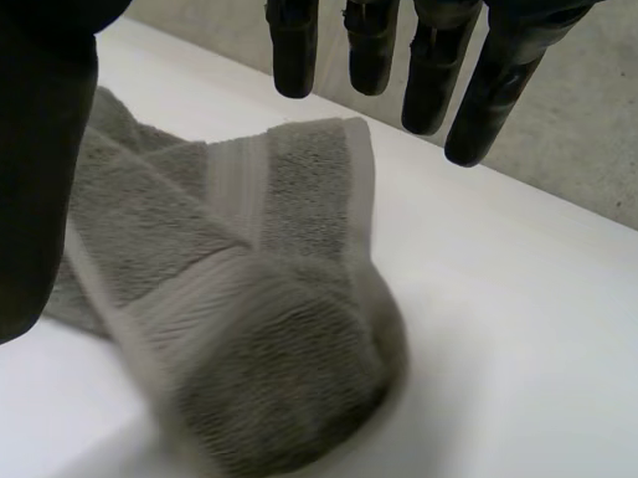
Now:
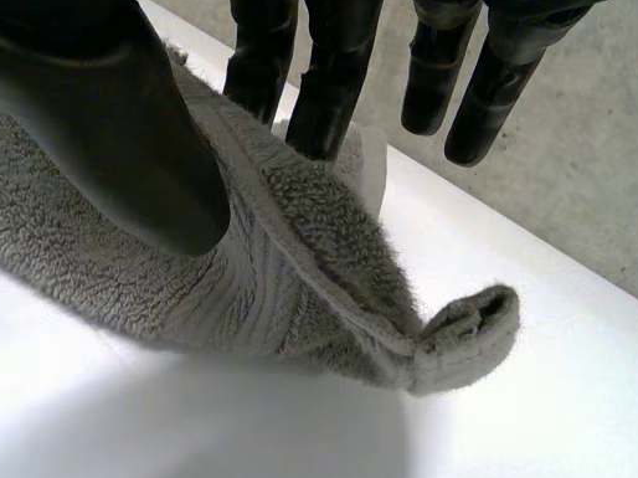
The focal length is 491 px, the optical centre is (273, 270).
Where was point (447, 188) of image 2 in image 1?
[435, 153]
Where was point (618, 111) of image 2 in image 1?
[591, 50]
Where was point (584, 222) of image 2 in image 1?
[573, 165]
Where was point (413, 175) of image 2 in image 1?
[401, 147]
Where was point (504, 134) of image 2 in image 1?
hidden
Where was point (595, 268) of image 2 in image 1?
[591, 208]
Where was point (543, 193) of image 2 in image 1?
[529, 142]
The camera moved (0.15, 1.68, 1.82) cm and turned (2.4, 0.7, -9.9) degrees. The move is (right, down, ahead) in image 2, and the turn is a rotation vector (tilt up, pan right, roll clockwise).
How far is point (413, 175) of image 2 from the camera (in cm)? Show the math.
Same point in image 1: (401, 147)
Lens distortion: small
Without the rotation = (401, 147) rotated by (-2.4, -0.7, 9.9) degrees = (411, 192)
Parallax in y = 192 - 175 = 17 px
Pixels from centre = 192 - 270 = -78 px
Depth = (focal length × move down - pixels from centre × move ahead) / parallax = (491 × 1.68 - (-78) × 1.82) / 17 = (824.88 - (-141.96)) / 17 = 966.84 / 17 = 56.9 cm
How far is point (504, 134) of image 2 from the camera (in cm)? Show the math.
Same point in image 1: hidden, so can't triangulate
Depth by eye ≈ 56.9 cm
